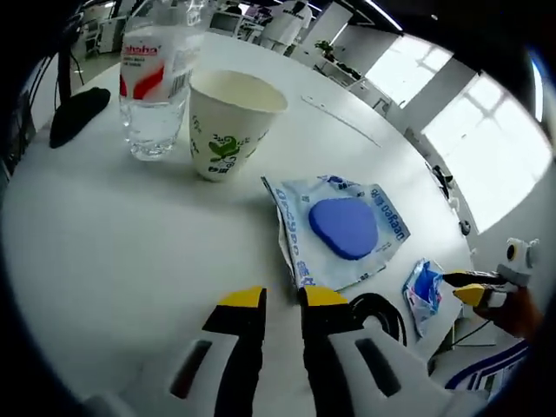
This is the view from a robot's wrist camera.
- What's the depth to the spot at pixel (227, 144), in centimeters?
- 11.5 centimeters
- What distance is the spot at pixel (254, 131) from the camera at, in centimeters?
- 11.2 centimeters
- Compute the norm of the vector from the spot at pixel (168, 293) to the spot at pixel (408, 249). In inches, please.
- 13.4 inches
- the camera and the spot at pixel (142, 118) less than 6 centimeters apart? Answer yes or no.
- no
